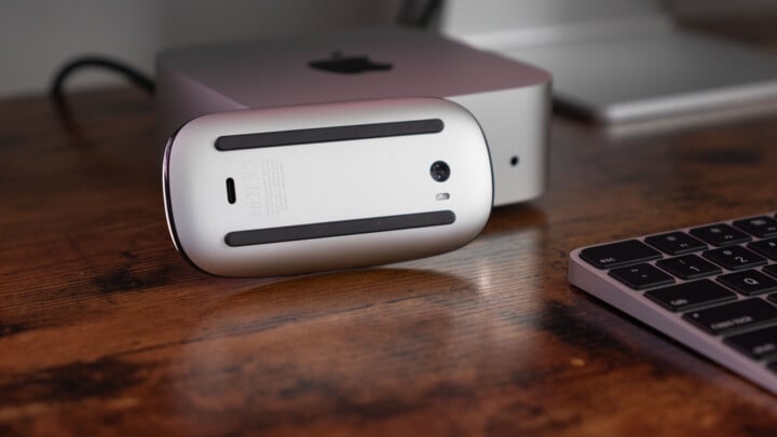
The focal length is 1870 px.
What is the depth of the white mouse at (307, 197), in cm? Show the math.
Opposite edges: (162, 200), (492, 172)
True span ≈ 11.2 cm
Span in pixels = √((492 - 162)² + (200 - 172)²) = 331 px
Depth = focal length × true span / span in pixels = 1870 × 11.2 / 331 = 63.3 cm
